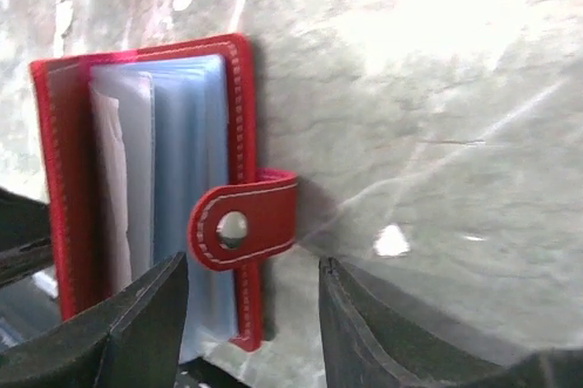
Query: Check whether the red card holder located at (258, 196) sits less than 0.01 m away from the jaw tips.
Result: nope
